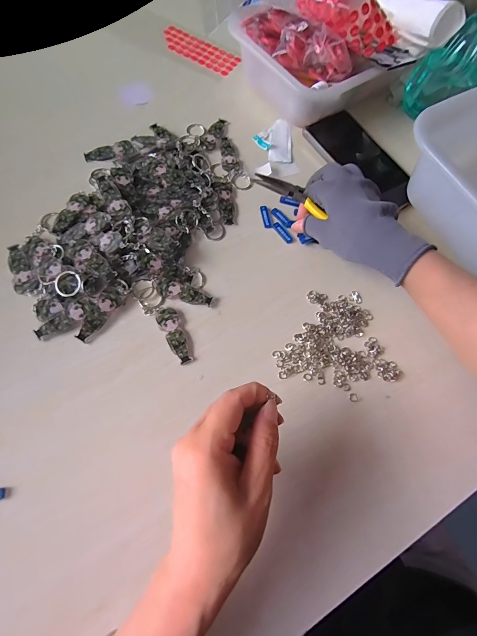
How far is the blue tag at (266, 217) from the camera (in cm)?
36.5
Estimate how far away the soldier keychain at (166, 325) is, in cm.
30.7
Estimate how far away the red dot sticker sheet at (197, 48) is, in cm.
46.6
